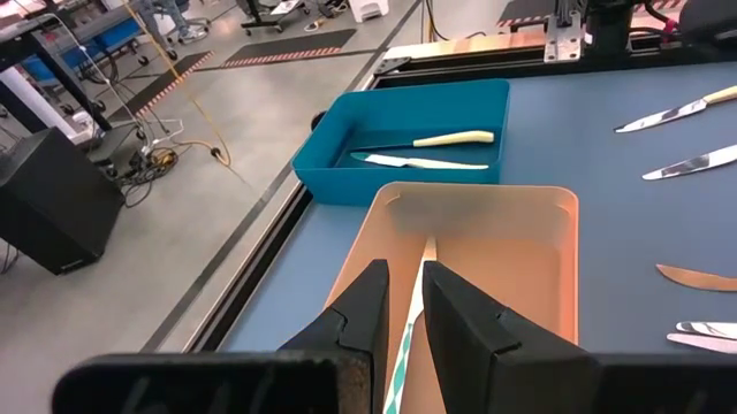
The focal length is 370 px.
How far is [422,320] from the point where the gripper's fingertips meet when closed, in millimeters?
247

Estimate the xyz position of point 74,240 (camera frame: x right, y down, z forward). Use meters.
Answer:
(-1.505, 0.155, 1.866)

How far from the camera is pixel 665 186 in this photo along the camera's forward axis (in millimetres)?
374

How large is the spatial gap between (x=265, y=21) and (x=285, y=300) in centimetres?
445.9

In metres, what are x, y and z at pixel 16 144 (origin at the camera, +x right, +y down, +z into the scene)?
(-1.886, -0.352, 1.961)

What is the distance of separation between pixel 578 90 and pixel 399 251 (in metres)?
0.365

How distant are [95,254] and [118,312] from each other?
468 millimetres

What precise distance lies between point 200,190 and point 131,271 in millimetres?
604

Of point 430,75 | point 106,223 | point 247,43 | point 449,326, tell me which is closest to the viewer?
point 449,326

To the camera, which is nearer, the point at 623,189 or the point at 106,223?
the point at 623,189

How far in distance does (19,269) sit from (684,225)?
2.935 m

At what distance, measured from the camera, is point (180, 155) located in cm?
262.6

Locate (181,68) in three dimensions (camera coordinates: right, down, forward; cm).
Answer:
(-208.0, -155.3, 404.1)

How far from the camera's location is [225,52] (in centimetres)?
404.8

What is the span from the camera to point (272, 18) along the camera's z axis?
4.109m

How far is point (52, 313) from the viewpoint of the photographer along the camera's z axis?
1.787m

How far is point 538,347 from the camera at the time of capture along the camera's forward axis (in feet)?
0.194

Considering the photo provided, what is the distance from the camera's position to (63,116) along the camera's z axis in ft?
9.073

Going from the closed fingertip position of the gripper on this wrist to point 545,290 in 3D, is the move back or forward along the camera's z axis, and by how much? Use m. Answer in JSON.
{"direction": "forward", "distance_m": 0.220}

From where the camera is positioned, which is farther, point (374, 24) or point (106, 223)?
point (374, 24)

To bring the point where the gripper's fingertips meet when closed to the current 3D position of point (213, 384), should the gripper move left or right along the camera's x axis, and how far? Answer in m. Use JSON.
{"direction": "left", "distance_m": 0.025}

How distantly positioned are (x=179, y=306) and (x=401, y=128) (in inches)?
57.62

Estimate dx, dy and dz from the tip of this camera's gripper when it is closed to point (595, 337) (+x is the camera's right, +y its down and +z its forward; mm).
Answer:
(167, 82, 183)

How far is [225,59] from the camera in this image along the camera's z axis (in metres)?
3.866

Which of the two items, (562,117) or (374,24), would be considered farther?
(374,24)

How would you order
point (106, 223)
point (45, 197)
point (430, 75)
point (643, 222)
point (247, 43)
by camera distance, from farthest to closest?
point (247, 43) → point (106, 223) → point (45, 197) → point (430, 75) → point (643, 222)

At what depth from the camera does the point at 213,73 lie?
144.46 inches
